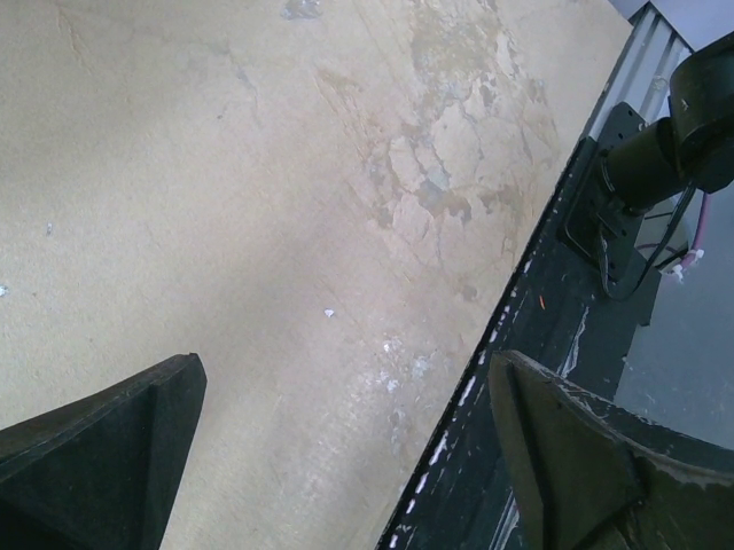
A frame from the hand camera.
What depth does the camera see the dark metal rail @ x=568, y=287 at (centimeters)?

38.4 centimeters

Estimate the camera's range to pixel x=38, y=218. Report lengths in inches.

9.7 inches

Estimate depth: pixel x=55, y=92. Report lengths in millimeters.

268 millimeters

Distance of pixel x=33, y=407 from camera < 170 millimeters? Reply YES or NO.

NO

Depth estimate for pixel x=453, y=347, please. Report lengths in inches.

12.9 inches

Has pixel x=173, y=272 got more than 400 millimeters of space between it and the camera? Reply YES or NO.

NO

